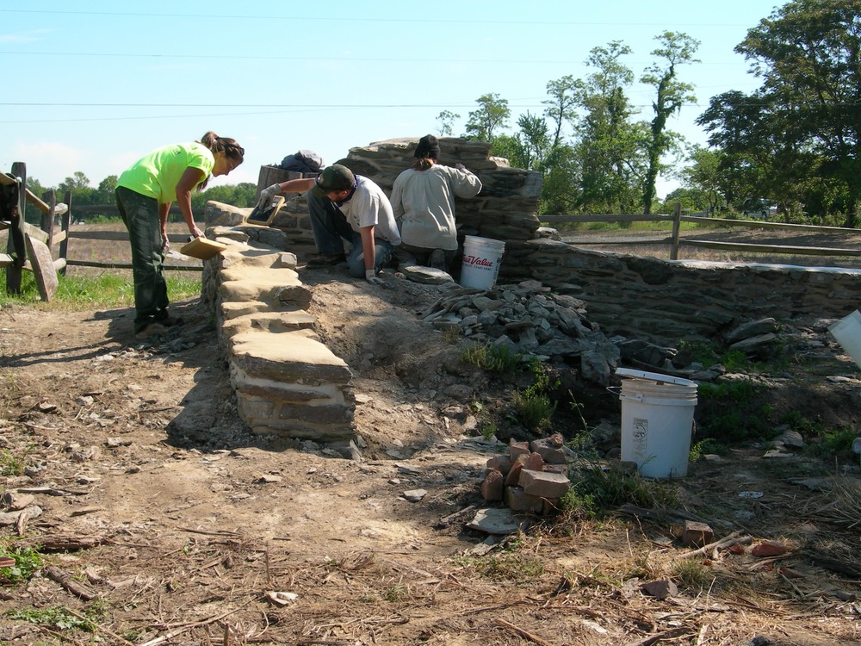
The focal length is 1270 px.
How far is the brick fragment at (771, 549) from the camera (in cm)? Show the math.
Edge pixels: (750, 548), (787, 548)
Physical size ~ 11.6 cm
Size in the image = 787 - 750 = 37 px
Depth = focal length * physical size / size in the image = 1270 * 11.6 / 37 = 398.2 cm
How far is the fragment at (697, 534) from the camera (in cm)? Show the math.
Edge pixels: (681, 534), (713, 534)
Physical size ~ 10.5 cm
Size in the image = 713 - 681 = 32 px
Depth = focal length * physical size / size in the image = 1270 * 10.5 / 32 = 416.7 cm
